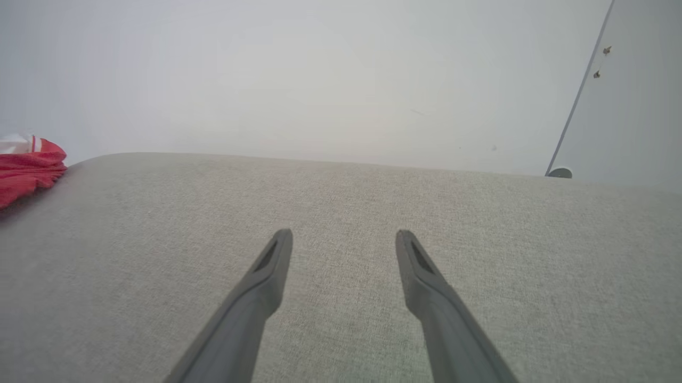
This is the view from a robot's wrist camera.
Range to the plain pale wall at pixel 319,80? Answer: approx. 505 mm
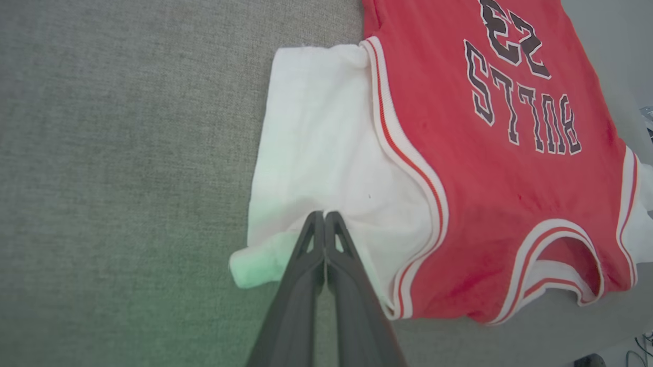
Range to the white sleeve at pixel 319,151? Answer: approx. 134 mm
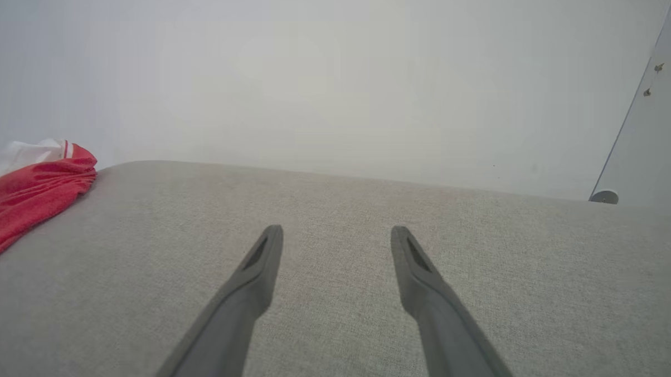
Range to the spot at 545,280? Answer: approx. 211 mm
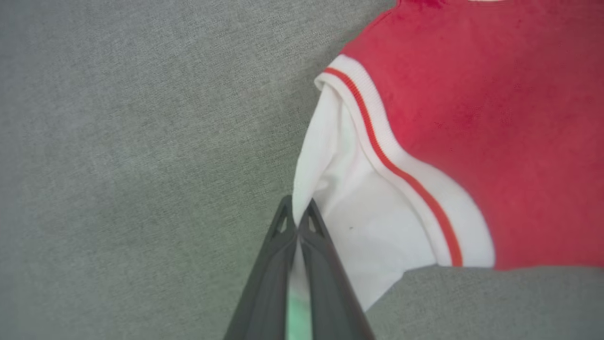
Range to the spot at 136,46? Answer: approx. 148 mm
